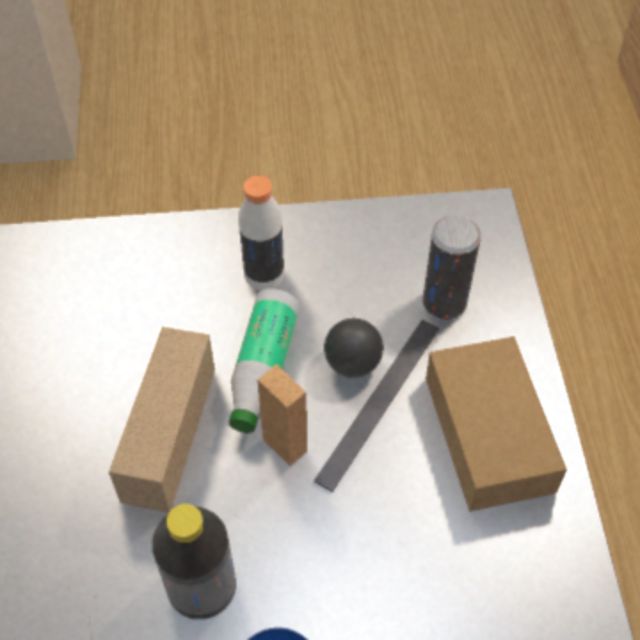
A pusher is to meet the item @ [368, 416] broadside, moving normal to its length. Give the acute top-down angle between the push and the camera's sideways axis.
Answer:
31°.
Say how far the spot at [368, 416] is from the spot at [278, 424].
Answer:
12.7 centimeters.
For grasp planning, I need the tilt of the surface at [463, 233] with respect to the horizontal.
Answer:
0°.
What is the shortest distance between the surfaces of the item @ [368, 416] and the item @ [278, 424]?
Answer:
2.4 centimeters.
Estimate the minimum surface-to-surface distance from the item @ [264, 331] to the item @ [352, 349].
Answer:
3.9 centimeters.
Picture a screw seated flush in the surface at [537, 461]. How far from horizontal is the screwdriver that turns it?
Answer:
90°.
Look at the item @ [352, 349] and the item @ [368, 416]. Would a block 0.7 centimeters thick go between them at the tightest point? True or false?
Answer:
True.
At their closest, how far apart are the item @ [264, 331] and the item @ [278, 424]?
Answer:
0.6 centimeters.
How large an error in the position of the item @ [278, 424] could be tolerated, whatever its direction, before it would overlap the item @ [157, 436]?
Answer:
7.3 centimeters.
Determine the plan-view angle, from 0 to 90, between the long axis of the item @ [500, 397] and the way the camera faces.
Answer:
13°.
